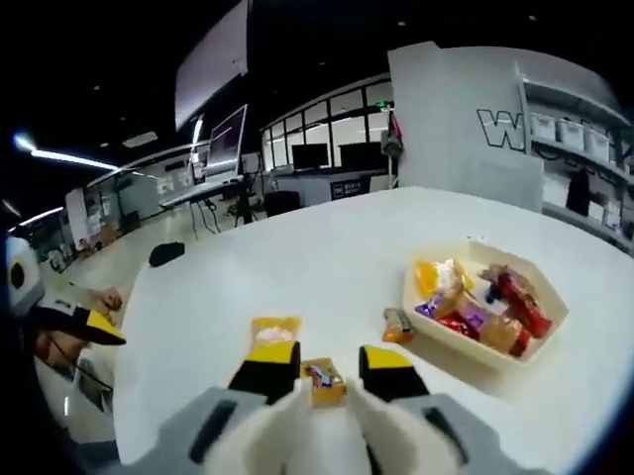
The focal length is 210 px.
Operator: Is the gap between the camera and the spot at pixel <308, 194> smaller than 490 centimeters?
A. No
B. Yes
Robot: B.
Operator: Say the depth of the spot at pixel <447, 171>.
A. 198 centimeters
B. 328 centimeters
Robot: A.
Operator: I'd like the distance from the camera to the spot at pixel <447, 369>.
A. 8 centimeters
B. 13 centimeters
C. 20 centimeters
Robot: B.
